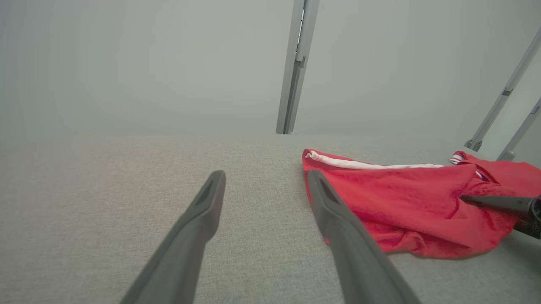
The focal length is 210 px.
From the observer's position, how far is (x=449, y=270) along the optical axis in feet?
0.655

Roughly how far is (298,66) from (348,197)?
1.542 ft

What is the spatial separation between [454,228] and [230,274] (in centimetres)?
22.8

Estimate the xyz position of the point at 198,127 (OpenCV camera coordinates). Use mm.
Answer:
(-224, -59, 658)

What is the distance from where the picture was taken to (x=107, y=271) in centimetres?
16.5

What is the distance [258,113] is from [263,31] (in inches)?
9.38

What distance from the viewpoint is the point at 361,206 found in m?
0.232

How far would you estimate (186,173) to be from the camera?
0.286m

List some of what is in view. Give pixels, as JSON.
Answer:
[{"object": "garment", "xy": [414, 211]}]

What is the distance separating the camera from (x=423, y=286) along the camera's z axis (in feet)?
0.606

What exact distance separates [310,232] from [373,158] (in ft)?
0.752

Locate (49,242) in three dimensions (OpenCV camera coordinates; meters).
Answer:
(-0.202, 0.089, 0.180)

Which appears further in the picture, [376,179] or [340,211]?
[376,179]

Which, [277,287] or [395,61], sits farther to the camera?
[395,61]

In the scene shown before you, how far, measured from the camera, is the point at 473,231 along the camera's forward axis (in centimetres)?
21.6

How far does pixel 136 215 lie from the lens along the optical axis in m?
0.217

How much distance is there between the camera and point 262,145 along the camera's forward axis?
0.379 m

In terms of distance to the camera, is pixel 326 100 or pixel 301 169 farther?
pixel 326 100
